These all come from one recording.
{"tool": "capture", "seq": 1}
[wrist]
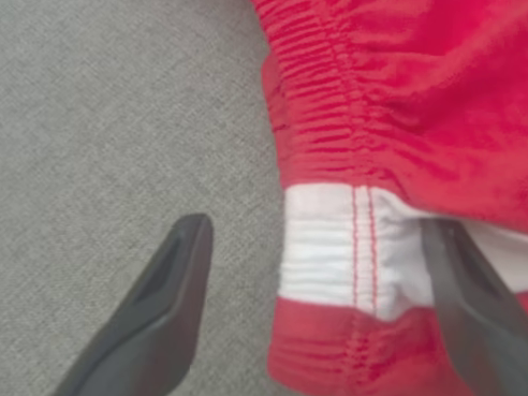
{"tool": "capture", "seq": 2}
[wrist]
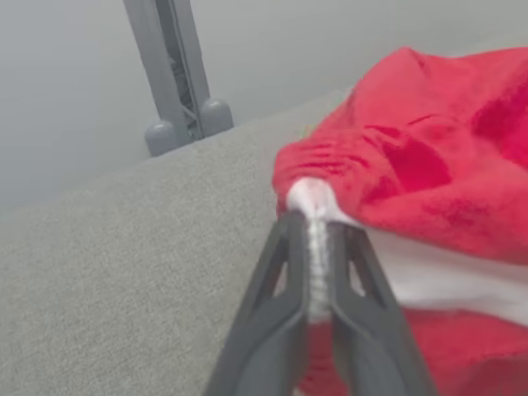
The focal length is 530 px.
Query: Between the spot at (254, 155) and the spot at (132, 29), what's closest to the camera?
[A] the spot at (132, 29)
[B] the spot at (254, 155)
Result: [B] the spot at (254, 155)
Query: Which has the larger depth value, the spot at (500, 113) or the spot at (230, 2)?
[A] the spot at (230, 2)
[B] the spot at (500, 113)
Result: [A] the spot at (230, 2)
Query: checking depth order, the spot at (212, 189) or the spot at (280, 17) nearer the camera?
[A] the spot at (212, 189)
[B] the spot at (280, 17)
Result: [A] the spot at (212, 189)
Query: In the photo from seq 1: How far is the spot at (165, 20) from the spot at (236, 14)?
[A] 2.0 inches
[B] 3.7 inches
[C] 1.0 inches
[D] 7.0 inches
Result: [C] 1.0 inches
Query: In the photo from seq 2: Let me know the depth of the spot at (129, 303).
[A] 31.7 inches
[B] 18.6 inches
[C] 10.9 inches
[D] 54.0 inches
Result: [C] 10.9 inches
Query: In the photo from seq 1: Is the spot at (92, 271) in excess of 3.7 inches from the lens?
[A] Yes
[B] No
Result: [A] Yes
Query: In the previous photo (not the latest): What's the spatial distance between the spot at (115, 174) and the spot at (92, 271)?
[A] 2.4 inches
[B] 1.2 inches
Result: [B] 1.2 inches
